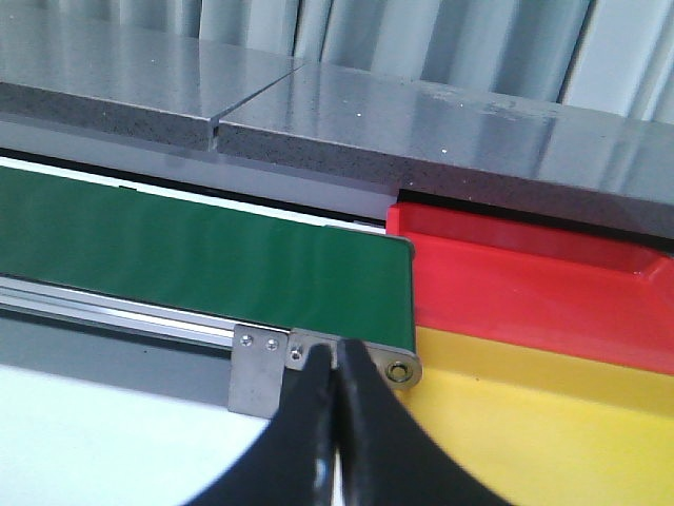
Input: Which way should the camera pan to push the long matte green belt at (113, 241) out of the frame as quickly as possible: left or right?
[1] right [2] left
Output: 1
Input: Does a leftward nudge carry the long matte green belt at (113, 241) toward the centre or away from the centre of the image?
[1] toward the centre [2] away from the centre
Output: 2
